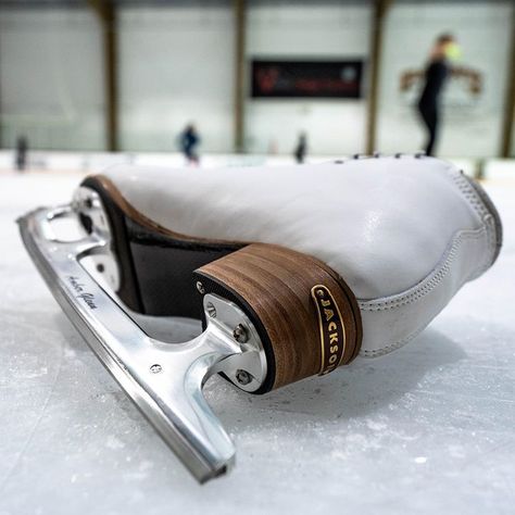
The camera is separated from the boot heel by 440 millimeters.
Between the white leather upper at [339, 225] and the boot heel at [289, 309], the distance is 73 millimeters.
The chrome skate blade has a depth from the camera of 452 millimeters.
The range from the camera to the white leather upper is 489 millimeters.
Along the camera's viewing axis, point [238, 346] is 443 millimeters out.
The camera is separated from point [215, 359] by 442 millimeters.
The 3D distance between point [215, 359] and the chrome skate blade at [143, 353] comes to 39 millimeters.
